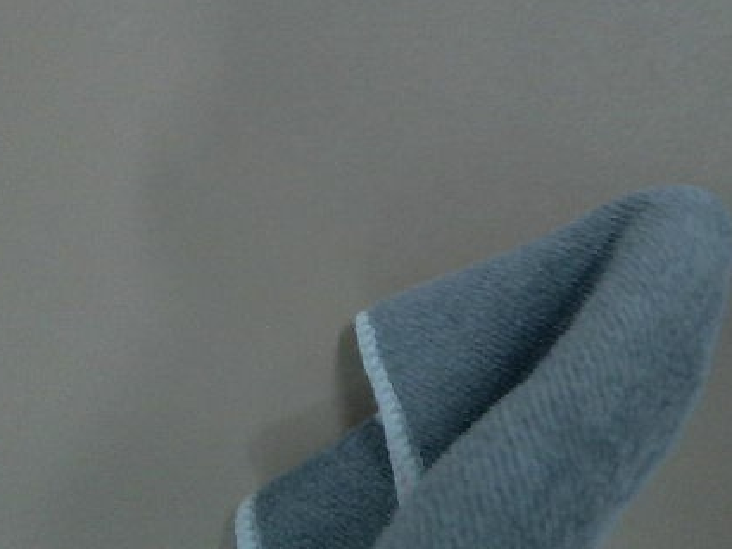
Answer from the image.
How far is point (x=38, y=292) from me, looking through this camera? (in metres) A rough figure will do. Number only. 0.22
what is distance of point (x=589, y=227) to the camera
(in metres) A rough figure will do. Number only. 0.19
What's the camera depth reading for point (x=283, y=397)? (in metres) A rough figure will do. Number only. 0.22
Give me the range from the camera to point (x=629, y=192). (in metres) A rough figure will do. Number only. 0.20
